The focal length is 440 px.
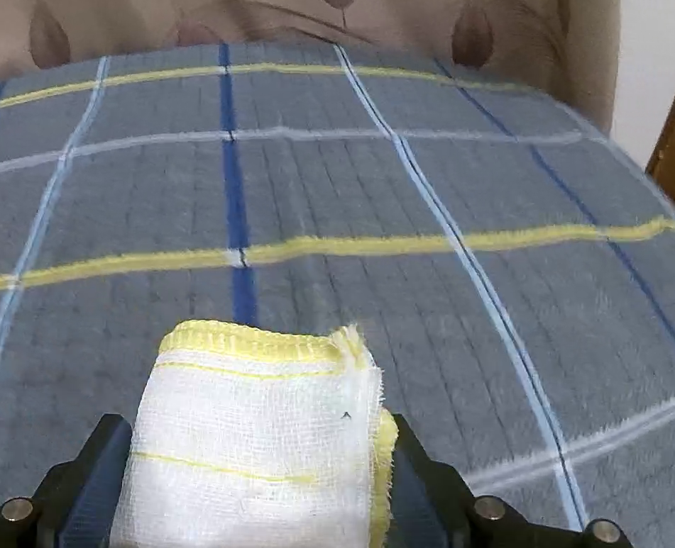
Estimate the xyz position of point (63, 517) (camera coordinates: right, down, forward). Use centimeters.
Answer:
(-4.3, 4.0, 5.3)

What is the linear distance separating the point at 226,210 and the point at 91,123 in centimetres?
14.1

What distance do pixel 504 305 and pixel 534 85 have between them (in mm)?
310

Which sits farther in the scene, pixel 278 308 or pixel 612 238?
pixel 612 238

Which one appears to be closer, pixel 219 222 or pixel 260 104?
pixel 219 222

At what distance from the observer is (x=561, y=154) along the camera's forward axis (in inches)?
10.33

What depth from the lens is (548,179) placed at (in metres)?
0.236

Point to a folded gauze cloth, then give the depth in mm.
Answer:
(255, 459), 80 mm

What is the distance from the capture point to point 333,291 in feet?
0.516

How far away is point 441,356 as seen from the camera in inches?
5.60

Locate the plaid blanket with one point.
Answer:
(397, 196)

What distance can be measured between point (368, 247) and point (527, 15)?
38.2 centimetres

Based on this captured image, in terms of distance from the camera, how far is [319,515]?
2.94 inches

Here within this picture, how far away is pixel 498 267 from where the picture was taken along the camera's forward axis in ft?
0.579

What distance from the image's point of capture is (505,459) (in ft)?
0.386

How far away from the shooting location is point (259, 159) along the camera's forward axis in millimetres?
216

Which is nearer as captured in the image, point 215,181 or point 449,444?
point 449,444

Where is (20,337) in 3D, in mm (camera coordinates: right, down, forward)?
(-114, 22, 128)

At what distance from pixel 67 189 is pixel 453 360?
19.6cm
